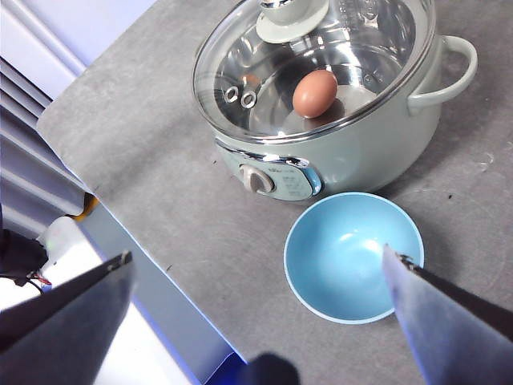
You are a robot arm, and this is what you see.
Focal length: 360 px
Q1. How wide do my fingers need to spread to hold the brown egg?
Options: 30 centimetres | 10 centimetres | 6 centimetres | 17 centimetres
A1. 6 centimetres

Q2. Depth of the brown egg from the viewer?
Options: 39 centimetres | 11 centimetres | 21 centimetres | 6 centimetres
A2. 39 centimetres

